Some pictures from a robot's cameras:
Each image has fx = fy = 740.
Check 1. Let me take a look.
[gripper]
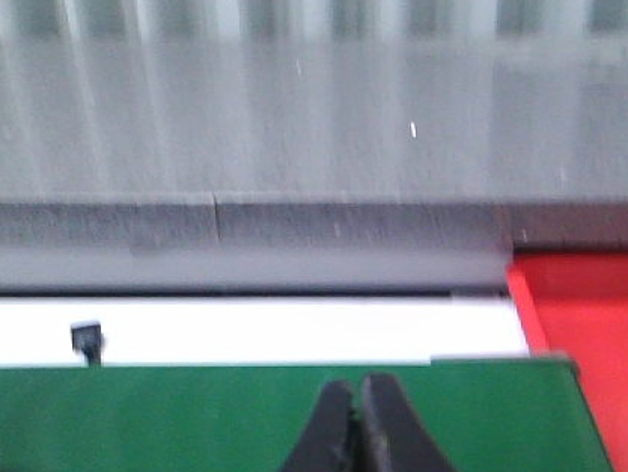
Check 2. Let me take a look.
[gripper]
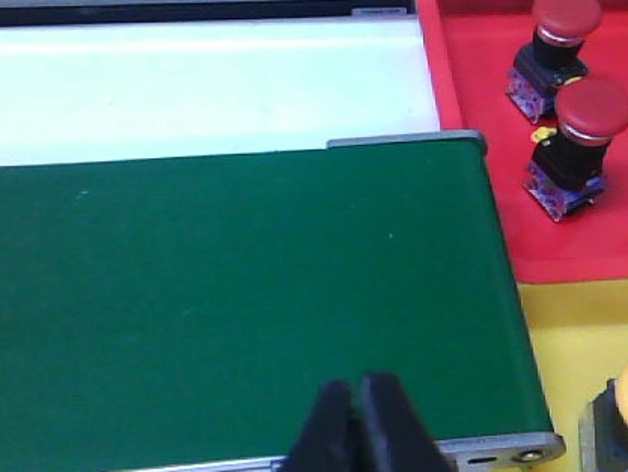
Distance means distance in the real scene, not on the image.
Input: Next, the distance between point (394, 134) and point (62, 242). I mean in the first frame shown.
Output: approximately 28.6 cm
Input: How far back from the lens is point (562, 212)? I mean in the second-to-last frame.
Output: approximately 52.0 cm
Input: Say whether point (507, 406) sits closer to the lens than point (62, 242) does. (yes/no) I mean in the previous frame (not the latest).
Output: yes
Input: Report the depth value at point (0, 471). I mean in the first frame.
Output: approximately 34.4 cm
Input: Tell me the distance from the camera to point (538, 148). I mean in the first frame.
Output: approximately 60.1 cm
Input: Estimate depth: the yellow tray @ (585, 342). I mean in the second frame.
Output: approximately 37.4 cm
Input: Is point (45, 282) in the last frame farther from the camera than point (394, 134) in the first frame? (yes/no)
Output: no
